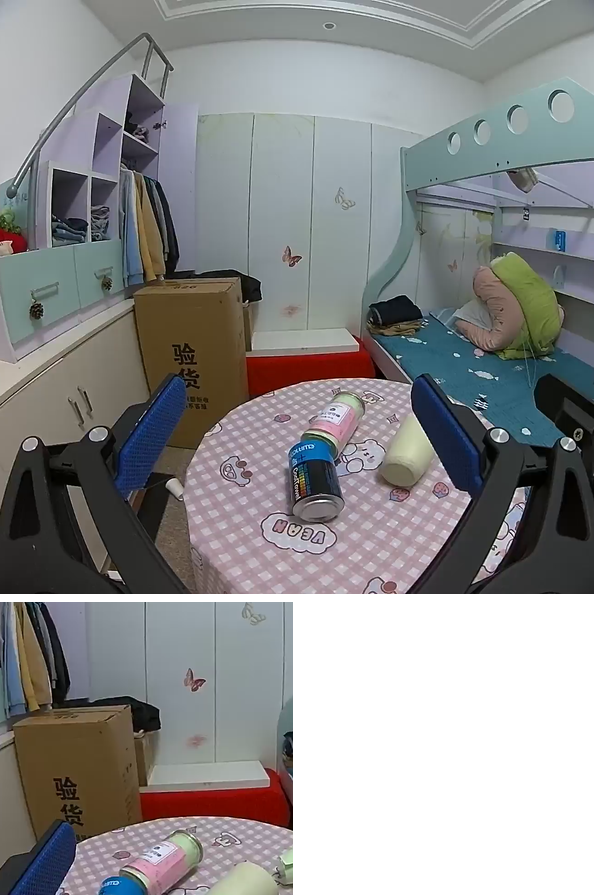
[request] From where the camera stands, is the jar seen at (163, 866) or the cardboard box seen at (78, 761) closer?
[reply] the jar
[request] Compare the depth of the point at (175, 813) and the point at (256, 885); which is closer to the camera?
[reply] the point at (256, 885)
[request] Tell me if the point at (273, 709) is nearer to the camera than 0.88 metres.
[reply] no
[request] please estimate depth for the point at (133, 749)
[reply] 1.49 metres
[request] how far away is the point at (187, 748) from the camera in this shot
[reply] 1.92 metres
